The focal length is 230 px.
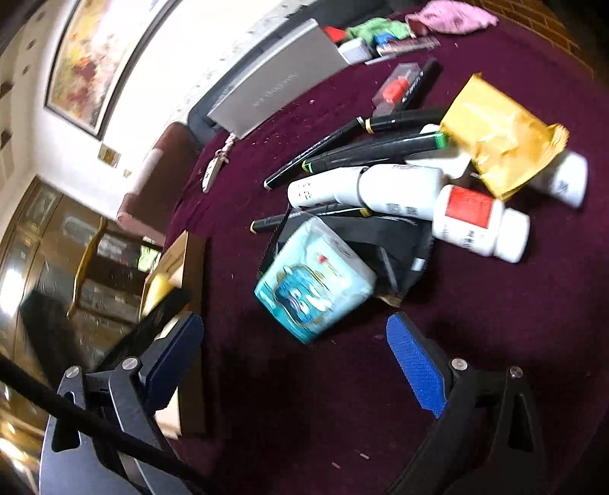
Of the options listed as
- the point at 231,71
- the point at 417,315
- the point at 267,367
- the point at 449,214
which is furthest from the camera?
the point at 231,71

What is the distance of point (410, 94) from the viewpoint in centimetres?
18.3

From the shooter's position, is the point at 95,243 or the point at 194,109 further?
the point at 194,109

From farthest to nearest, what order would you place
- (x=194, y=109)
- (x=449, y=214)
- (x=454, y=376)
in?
1. (x=194, y=109)
2. (x=449, y=214)
3. (x=454, y=376)

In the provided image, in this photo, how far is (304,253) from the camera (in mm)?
142

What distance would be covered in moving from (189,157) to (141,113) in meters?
0.71

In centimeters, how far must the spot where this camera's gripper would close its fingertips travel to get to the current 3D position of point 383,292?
5.4

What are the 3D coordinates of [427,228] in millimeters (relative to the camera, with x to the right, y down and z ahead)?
(86, -14, 132)

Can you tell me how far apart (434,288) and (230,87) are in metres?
0.63

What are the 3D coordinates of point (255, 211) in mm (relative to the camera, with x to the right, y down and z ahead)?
(-49, -52, 306)

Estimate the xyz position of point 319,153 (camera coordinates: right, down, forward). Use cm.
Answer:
(3.0, -11.1, 25.0)

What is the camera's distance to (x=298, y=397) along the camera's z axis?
0.519 feet

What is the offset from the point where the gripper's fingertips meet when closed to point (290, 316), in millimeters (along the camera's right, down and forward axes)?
(-2, 9, 28)

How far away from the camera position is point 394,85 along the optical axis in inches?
8.13

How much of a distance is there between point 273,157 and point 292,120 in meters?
0.09

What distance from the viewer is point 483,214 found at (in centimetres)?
9.3

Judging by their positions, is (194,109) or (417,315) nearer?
(417,315)

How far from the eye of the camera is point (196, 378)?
22.8 centimetres

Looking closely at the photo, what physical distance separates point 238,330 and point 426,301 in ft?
0.61

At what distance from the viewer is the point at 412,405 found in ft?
0.34

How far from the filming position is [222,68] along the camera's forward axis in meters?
1.25

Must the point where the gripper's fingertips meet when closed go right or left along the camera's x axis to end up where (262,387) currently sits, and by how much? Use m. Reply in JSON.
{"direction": "left", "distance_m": 0.028}

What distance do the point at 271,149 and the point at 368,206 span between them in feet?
0.85

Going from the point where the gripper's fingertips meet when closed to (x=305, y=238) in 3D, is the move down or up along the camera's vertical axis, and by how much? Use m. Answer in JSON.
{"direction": "up", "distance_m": 0.043}

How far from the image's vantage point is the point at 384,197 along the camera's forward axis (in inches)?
5.55

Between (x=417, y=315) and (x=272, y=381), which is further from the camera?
(x=272, y=381)

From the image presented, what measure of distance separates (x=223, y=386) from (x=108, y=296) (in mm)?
3292
